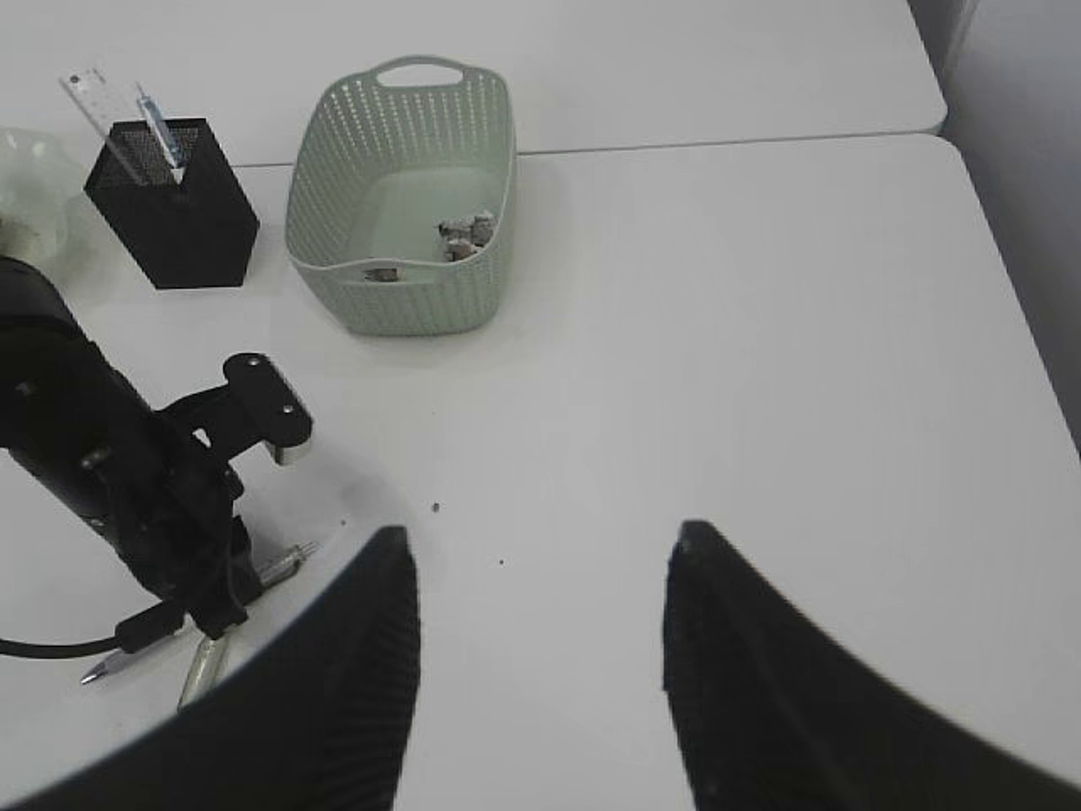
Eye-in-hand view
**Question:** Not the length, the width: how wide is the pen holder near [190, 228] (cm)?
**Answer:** roughly 9.4 centimeters

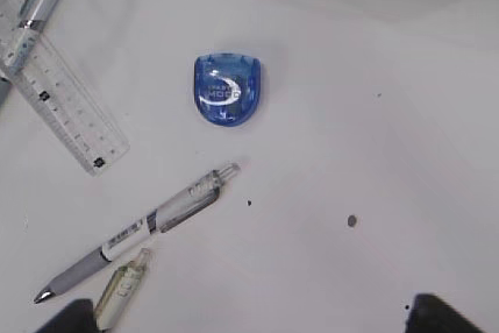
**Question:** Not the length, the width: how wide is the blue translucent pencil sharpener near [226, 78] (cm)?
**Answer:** roughly 3.6 centimeters

